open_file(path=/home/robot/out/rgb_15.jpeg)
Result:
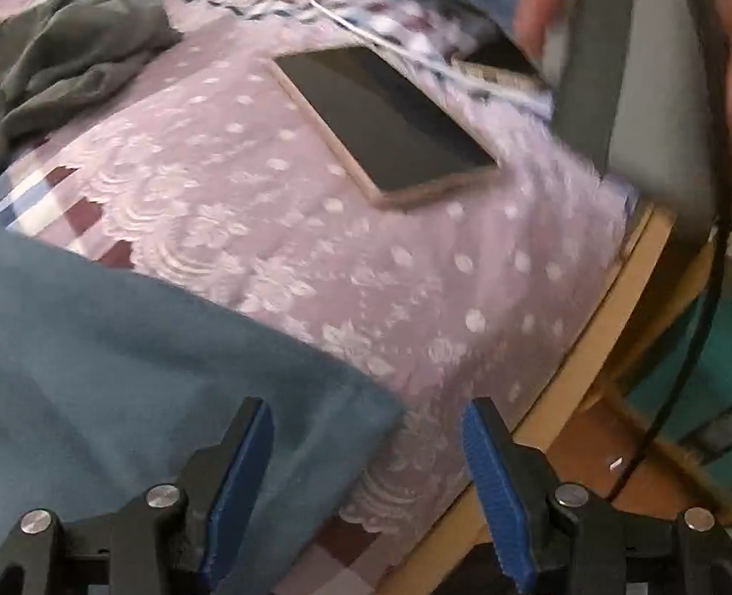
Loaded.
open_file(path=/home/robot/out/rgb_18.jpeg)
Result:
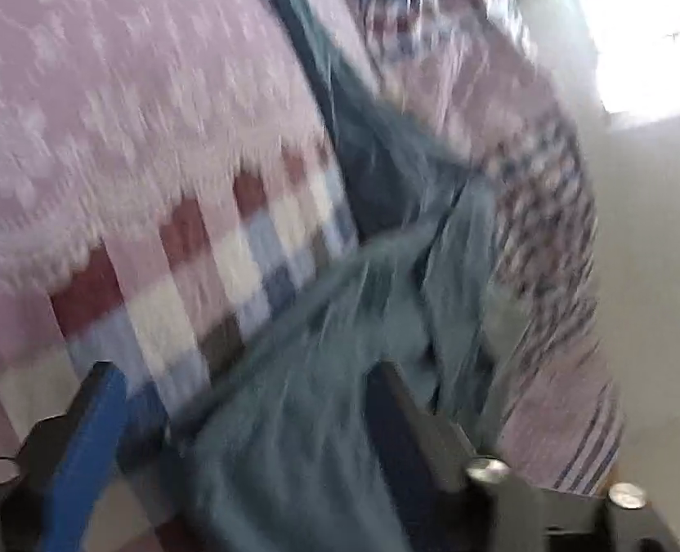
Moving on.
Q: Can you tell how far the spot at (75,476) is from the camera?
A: 0.075 metres.
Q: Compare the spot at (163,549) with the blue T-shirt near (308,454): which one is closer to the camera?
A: The spot at (163,549).
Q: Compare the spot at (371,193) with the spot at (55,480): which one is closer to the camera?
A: The spot at (55,480).
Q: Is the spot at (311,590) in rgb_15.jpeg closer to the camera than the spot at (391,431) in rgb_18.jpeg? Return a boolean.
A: False
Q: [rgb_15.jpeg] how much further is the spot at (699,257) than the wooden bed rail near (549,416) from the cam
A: 0.161 metres.
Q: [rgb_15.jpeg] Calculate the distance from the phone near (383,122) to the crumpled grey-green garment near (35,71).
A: 0.285 metres.
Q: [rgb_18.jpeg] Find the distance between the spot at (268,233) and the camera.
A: 0.236 metres.
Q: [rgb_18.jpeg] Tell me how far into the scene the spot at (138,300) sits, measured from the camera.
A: 0.159 metres.
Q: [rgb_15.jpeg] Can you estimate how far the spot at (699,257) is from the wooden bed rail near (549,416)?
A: 0.320 metres.
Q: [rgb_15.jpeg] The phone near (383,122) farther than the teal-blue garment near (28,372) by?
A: 0.097 metres.
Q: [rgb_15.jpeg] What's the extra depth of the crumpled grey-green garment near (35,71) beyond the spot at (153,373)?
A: 0.106 metres.
